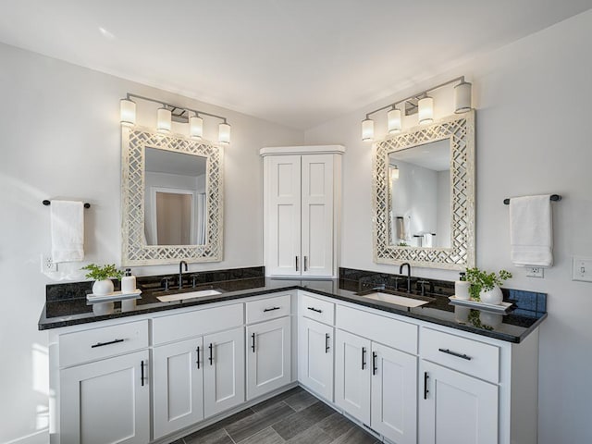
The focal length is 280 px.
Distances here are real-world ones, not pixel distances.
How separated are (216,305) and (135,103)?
1.64m

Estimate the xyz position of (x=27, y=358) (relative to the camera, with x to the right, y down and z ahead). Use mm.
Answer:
(-1682, 854, 1761)

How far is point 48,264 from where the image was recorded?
6.01ft

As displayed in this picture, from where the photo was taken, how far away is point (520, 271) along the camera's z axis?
1.70 meters

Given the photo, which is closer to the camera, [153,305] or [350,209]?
[153,305]

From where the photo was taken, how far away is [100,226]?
203cm

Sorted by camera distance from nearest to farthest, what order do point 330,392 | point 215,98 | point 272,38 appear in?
point 272,38
point 330,392
point 215,98

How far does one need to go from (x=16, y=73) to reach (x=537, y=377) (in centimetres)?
363

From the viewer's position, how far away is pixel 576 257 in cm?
150

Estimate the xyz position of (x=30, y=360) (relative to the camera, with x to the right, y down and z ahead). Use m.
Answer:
(-1.67, 0.87, 1.77)

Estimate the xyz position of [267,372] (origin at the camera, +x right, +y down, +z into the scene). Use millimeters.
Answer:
(-223, 1189, 2225)

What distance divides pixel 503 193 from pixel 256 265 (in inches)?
83.6

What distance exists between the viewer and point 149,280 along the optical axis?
2.22 metres

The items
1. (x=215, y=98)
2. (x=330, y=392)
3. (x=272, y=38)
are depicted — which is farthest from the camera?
(x=215, y=98)

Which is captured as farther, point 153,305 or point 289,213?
point 289,213

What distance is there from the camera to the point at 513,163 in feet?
5.67

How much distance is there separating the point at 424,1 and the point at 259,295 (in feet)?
6.76

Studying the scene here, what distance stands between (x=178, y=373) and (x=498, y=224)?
7.37ft

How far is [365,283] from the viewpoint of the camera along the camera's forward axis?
8.34ft

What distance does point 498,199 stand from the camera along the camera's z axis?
1.79m

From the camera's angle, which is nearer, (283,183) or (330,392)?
(330,392)

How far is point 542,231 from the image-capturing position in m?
1.55

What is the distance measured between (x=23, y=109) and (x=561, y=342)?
3480 millimetres
